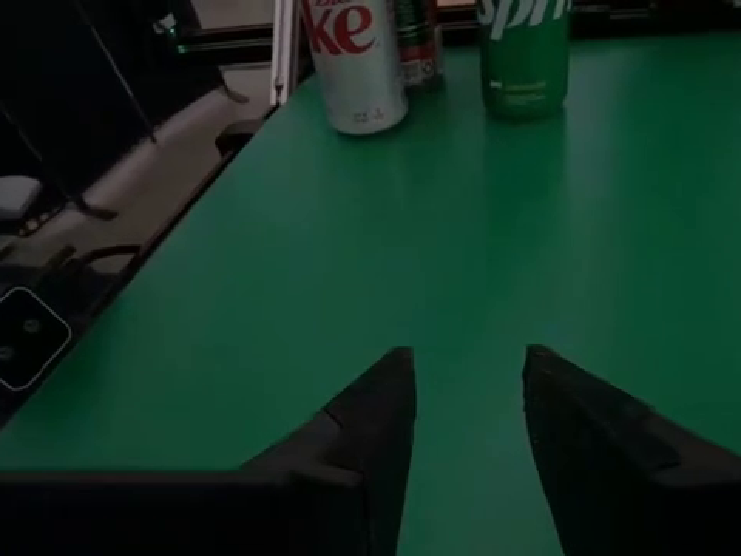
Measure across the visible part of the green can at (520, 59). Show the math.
True size ≈ 6.1 cm
Edges: (482, 59), (567, 59)
Size in pixels = 567 - 482 = 85 px
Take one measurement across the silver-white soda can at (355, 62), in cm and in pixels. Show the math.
True size ≈ 6.1 cm
Edges: (317, 70), (398, 55)
Size in pixels = sqrt((398 - 317)^2 + (70 - 55)^2) = 82 px
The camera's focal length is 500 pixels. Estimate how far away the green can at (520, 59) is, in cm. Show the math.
Depth = focal length * true size / size in pixels = 500 * 6.1 / 85 = 35.9 cm
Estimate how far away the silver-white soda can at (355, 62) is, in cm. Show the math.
Depth = focal length * true size / size in pixels = 500 * 6.1 / 82 = 37.2 cm
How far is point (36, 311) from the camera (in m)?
0.273
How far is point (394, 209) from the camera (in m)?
0.333
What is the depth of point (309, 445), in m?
0.062
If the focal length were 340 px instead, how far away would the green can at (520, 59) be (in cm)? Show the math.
Depth = focal length * true size / size in pixels = 340 * 6.1 / 85 = 24.4 cm
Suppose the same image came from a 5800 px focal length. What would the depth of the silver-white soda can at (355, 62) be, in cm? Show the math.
Depth = focal length * true size / size in pixels = 5800 * 6.1 / 82 = 431.5 cm
